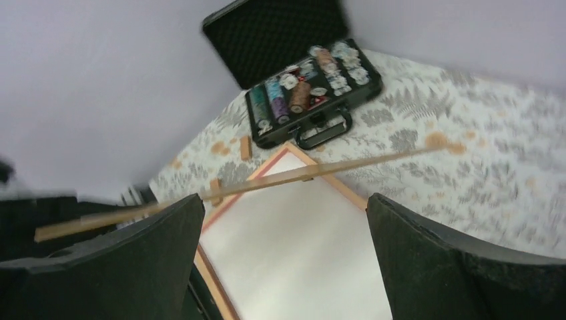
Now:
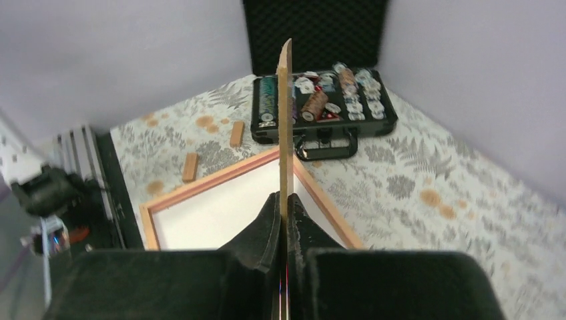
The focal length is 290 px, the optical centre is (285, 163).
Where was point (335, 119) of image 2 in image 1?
[323, 101]
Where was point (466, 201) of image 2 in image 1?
[474, 131]
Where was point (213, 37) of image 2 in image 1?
[199, 72]
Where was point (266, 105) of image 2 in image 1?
[259, 113]
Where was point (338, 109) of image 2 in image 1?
[323, 91]
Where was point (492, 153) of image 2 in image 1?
[490, 71]
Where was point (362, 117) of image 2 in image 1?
[348, 89]
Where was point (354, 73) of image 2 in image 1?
[329, 51]
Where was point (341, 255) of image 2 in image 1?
on the gripper
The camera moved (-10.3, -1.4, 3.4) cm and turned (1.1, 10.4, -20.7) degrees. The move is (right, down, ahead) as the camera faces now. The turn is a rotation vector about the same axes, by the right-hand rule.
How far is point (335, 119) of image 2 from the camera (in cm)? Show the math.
In image 1: (323, 101)
Lens distortion: small
Corrected for the turn = (323, 101) rotated by (-1.1, -10.4, 20.7) degrees = (289, 115)
Shift in x = 289 − 335 = -46 px
Pixels from centre = 289 − 285 = 4 px
Depth = (focal length × move right − pixels from centre × move ahead) ÷ shift = (290 × (-10.3) − 4 × 3.4) ÷ (-46) = (-2987 − 13.6) ÷ (-46) = -3000.6 ÷ (-46) = 65.2 cm
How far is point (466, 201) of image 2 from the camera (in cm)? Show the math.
In image 1: (474, 131)
Lens distortion: small
Corrected for the turn = (474, 131) rotated by (-1.1, -10.4, 20.7) degrees = (405, 193)
Shift in x = 405 − 466 = -61 px
Pixels from centre = 405 − 285 = 120 px
Depth = (focal length × move right − pixels from centre × move ahead) ÷ shift = (290 × (-10.3) − 120 × 3.4) ÷ (-61) = (-2987 − 408) ÷ (-61) = -3395 ÷ (-61) = 55.7 cm
